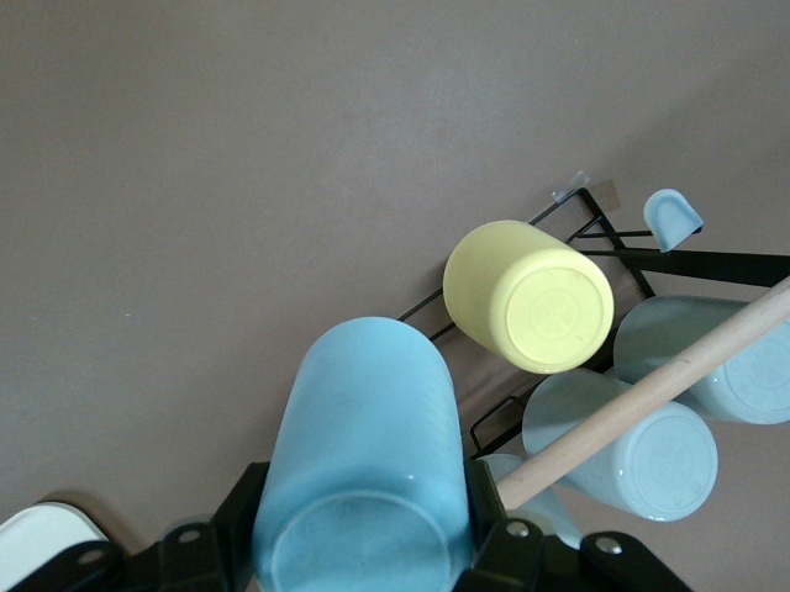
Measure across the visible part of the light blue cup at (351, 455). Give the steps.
Real size ≈ 5.3 cm
Edge pixels: (273, 455), (462, 455)
Apparent size = 462 − 273 = 189 px
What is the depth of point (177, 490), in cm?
37.8
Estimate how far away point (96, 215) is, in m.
0.347
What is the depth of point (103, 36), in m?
0.332
